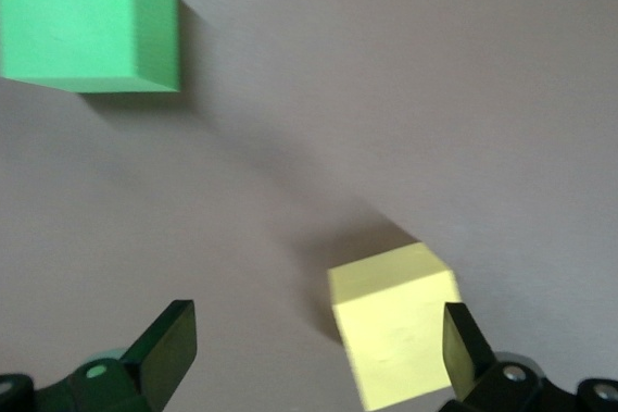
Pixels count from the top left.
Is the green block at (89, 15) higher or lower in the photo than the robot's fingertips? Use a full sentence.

In the photo, the green block at (89, 15) appears higher than the robot's fingertips.

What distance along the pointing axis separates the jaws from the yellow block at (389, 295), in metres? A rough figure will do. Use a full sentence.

The axial distance from the jaws to the yellow block at (389, 295) is 0.05 metres.

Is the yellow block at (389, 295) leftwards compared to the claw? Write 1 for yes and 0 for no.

0

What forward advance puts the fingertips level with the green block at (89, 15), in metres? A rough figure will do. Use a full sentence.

The remaining forward travel before the fingers are even with the green block at (89, 15) is 0.04 metres.

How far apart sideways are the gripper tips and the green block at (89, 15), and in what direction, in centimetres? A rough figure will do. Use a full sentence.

The lateral shift required before the jaws line up with the green block at (89, 15) is 11 centimetres left.

